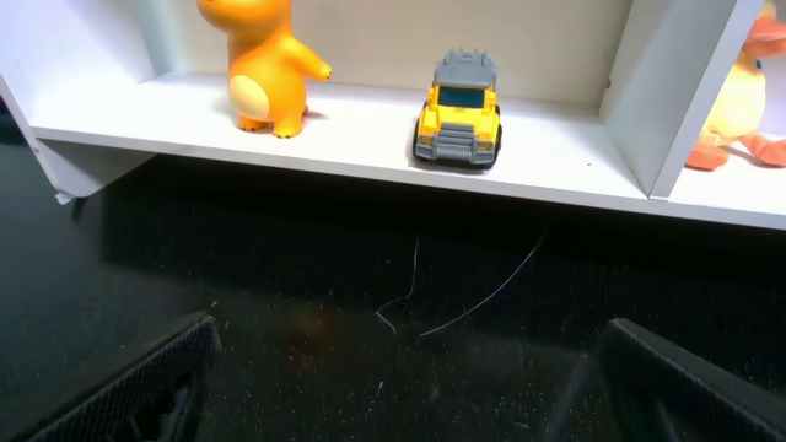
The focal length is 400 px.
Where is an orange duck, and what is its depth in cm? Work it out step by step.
Location: (264, 62)
Opposite edges: (228, 74), (308, 47)
Apparent span = √((308 − 228)² + (74 − 47)²) = 84 px
Physical span ≈ 6.6 cm
Distance = focal length × physical span ÷ apparent span = 400 × 6.6 ÷ 84 = 31.4 cm
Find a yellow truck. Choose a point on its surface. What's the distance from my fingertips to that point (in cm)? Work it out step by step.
Where the fingertips would meet: pixel (385, 369), depth ≈ 9.6 cm
Yellow truck: pixel (461, 108), depth ≈ 26.8 cm
Ahead = object depth − fingertip depth = 26.8 − 9.6 = 17.2 cm
Right of the fingertips ≈ 5.2 cm
Down from the fingertips ≈ -11.2 cm
Total distance = √(ahead² + right² + down²) = √(17.2² + 5.2² + (-11.2)²) = 21.2 cm
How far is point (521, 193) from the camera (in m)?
0.28
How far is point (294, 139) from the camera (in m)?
0.34
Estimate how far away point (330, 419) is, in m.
0.23
